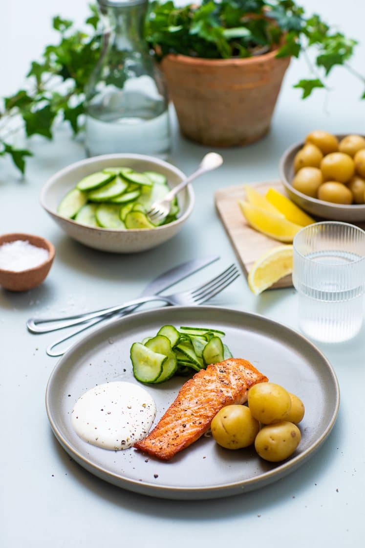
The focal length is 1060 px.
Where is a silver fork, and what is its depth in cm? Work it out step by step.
Pixel: (171, 298)
Opposite edges: (28, 328), (237, 277)
Size in pixels = sqrt((237 - 28)^2 + (328 - 277)^2) = 215 px
Actual size ≈ 21.6 cm
Distance from the camera = focal length * actual size / size in pixels = 1060 * 21.6 / 215 = 106.5 cm
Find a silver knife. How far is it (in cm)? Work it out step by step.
Pixel: (148, 290)
Opposite edges: (46, 351), (217, 255)
Size in pixels = sqrt((217 - 46)^2 + (351 - 255)^2) = 196 px
Actual size ≈ 20.5 cm
Distance from the camera = focal length * actual size / size in pixels = 1060 * 20.5 / 196 = 110.9 cm
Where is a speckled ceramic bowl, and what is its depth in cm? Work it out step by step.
Pixel: (109, 234)
Opposite edges: (40, 197), (191, 210)
Size in pixels = sqrt((191 - 40)^2 + (210 - 197)^2) = 152 px
Actual size ≈ 16.8 cm
Distance from the camera = focal length * actual size / size in pixels = 1060 * 16.8 / 152 = 117.2 cm
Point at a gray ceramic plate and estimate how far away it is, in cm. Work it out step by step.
Pixel: (203, 453)
Opposite edges: (48, 411), (337, 396)
Size in pixels = sqrt((337 - 48)^2 + (411 - 396)^2) = 289 px
Actual size ≈ 25.8 cm
Distance from the camera = focal length * actual size / size in pixels = 1060 * 25.8 / 289 = 94.6 cm
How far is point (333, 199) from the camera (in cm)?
114.7
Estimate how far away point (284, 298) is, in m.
1.09
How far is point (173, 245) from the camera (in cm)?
118.2
